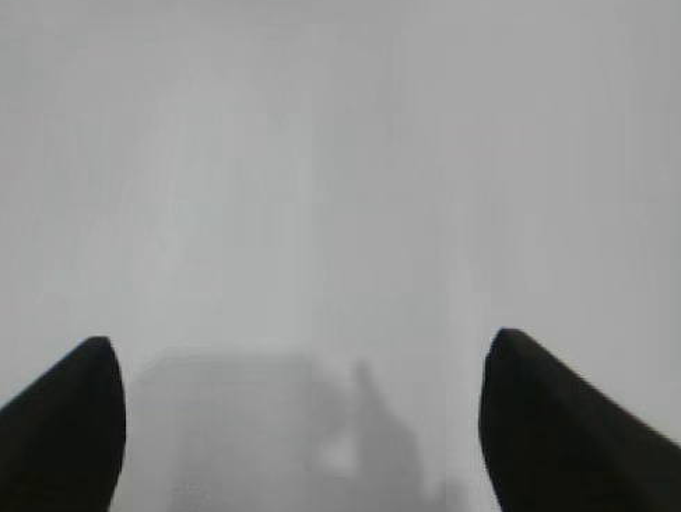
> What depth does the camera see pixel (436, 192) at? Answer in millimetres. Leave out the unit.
339
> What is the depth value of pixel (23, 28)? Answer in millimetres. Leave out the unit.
371
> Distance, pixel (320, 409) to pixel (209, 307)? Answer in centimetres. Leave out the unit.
6.7
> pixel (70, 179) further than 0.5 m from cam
no
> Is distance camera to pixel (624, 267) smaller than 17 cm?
no
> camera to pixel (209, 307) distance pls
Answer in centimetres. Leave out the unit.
30.2
